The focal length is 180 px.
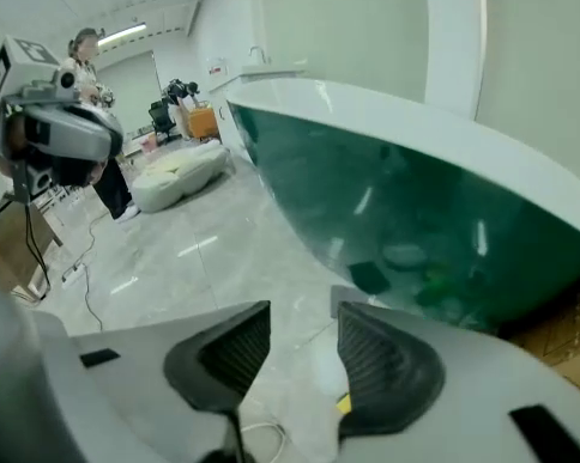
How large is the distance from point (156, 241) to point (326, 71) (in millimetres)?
1537

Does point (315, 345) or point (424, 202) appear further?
point (315, 345)

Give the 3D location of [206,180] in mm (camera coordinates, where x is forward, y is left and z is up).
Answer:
(1344, 664, 393)

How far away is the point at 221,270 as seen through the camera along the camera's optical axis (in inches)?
30.34

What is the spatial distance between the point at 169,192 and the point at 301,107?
3.447ft

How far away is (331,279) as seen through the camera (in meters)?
0.67

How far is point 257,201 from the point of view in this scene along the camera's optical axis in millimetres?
1133

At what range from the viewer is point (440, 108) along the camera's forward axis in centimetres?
47.1

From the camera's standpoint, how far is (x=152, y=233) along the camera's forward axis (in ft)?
3.44

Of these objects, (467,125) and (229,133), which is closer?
(467,125)

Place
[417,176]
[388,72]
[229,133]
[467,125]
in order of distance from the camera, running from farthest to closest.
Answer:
[229,133], [388,72], [467,125], [417,176]

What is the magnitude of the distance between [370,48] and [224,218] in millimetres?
1272

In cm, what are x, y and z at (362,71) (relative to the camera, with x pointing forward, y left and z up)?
(73.7, -39.5, 90.2)

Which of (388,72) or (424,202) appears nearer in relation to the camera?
(424,202)

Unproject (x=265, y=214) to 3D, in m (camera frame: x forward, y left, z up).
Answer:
(1.021, 0.140, 0.093)

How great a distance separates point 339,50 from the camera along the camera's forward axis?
0.76 m

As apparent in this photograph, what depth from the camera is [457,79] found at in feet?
1.18

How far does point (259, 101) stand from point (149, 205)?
44.38 inches

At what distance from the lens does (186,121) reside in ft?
9.89

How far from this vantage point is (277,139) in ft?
1.27

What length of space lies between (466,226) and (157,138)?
5.27 meters

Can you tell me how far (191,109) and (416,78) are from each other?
420.3 centimetres

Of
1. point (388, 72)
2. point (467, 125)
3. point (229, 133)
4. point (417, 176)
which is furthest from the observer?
point (229, 133)
